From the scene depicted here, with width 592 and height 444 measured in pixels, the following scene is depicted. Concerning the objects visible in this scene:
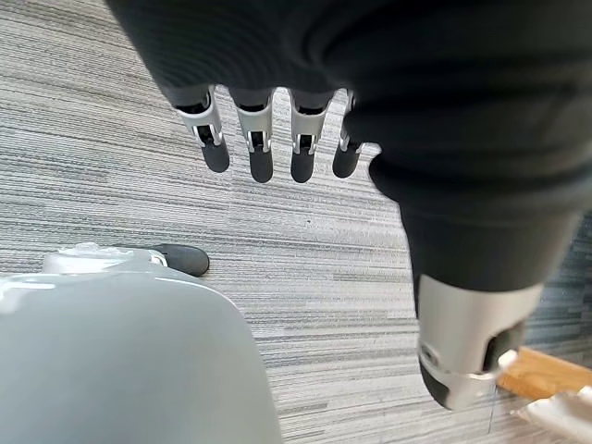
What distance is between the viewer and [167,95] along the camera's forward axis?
11.1 centimetres

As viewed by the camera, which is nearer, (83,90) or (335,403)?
(83,90)

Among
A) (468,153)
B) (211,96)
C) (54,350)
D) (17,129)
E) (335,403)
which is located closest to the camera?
(468,153)

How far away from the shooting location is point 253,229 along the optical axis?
1.920ft

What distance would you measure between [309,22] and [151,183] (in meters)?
0.541

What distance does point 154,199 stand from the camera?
524 mm

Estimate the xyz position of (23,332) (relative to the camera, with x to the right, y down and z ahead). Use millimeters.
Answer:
(-140, 47, 145)

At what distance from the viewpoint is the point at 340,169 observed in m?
0.201

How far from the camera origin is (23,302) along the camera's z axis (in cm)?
15.2

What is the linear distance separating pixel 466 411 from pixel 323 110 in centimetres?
93.9

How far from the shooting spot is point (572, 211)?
2.25 inches

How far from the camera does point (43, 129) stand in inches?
18.33

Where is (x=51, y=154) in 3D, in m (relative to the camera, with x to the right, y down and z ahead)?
(-0.408, -0.138, 0.472)

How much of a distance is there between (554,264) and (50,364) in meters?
0.208

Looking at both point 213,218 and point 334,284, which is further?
point 334,284

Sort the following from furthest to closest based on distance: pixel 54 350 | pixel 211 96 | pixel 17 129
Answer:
pixel 17 129
pixel 54 350
pixel 211 96

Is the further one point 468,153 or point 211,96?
point 211,96

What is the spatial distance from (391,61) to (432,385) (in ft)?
0.354

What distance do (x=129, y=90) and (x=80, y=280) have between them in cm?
46.0

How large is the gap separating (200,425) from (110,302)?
8.6cm

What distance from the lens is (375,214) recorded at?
66.7 cm

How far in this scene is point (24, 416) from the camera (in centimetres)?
13.0

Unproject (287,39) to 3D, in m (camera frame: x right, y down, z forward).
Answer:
(-0.003, -0.042, 0.062)
